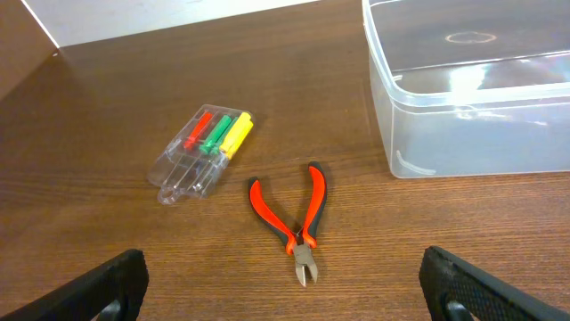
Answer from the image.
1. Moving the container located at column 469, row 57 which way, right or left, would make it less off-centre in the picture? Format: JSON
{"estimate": "left"}
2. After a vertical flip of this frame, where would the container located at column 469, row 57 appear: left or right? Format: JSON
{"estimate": "right"}
